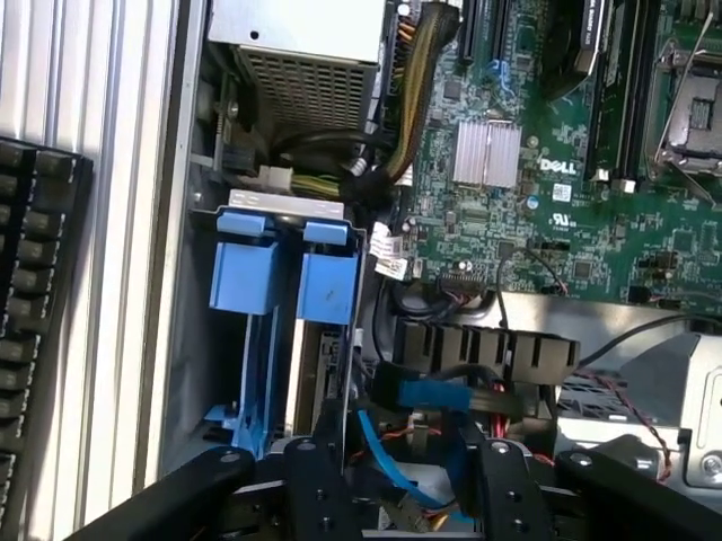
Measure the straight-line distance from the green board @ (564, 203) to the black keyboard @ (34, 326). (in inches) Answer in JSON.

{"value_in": 15.0}

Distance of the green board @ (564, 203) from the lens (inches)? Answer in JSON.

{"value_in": 12.5}

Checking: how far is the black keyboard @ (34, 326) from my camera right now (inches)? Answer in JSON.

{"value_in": 11.8}

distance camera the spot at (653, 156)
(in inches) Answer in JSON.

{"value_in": 12.5}

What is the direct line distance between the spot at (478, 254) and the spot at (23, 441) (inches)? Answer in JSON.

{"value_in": 13.6}

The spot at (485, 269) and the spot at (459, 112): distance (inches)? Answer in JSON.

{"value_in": 4.4}

